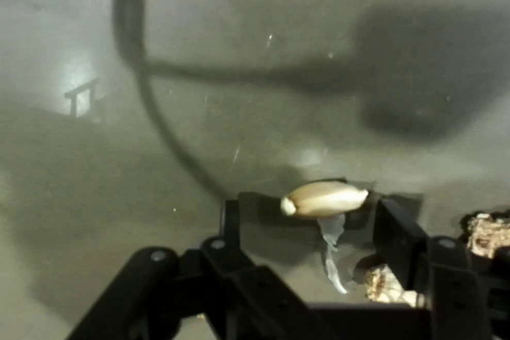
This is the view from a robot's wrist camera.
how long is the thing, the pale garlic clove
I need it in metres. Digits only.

0.038

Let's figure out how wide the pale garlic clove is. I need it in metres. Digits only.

0.016

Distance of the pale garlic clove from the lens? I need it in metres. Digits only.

0.163

